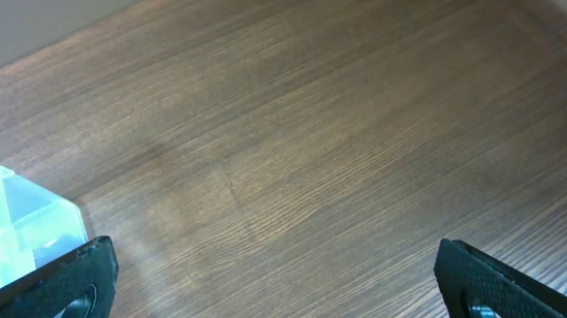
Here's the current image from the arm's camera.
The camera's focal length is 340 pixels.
Q: Am I to the right of the container at <20, 223>, meaning I should slide left? Yes or no?
A: Yes.
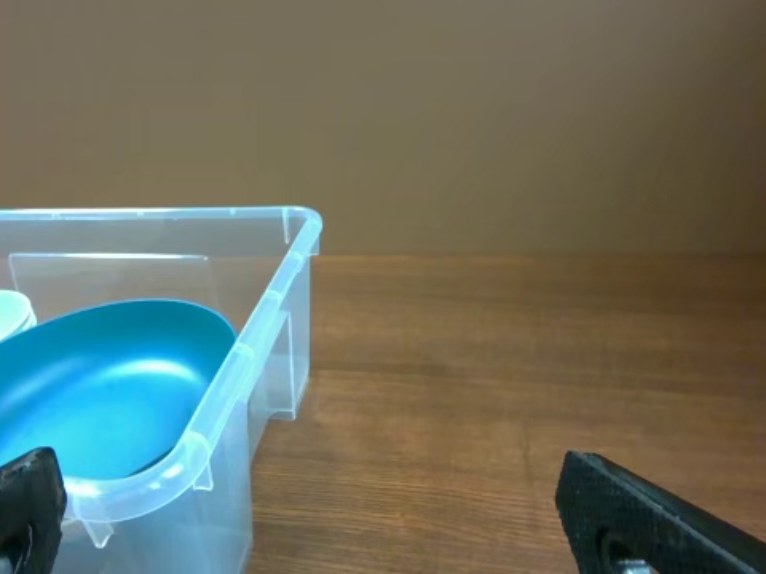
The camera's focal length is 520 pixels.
Q: Am I to the right of the light blue bowl at <90, 385>, meaning I should slide left? Yes or no?
A: Yes.
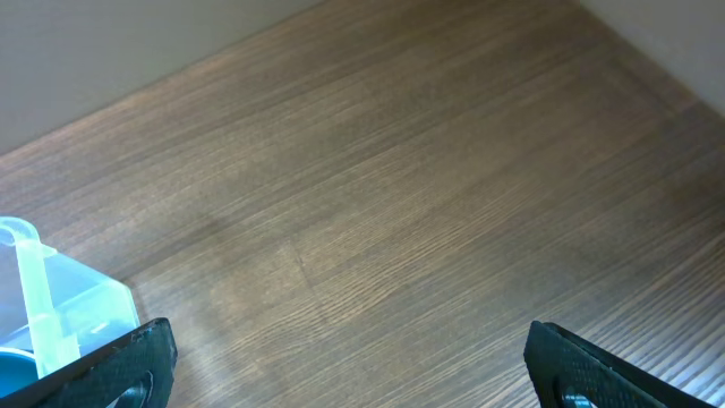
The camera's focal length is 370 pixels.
Q: Am I to the right of the container at <43, 285>, meaning I should slide left? Yes or no?
A: Yes.
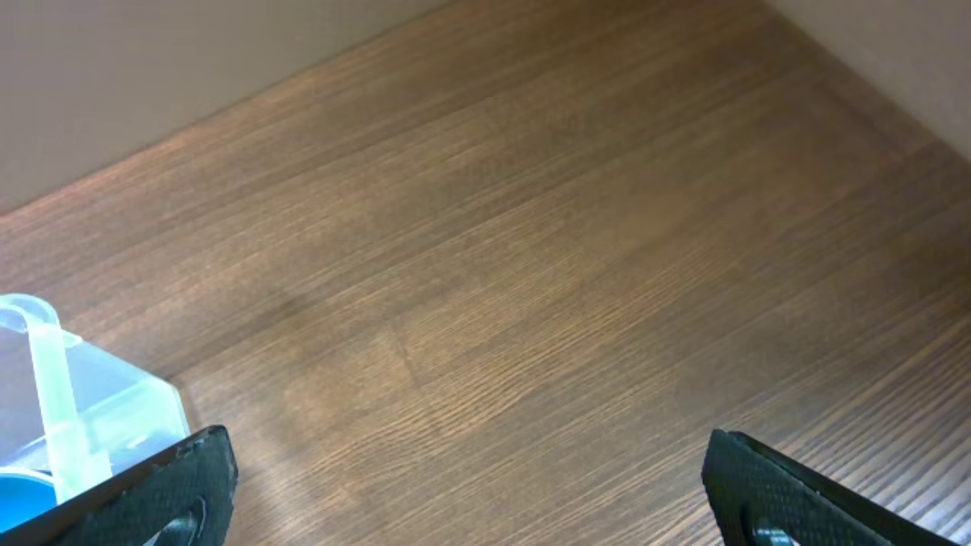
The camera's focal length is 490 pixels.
Q: Am I to the right of the container at <88, 434>, meaning I should slide left? Yes or no?
A: Yes.
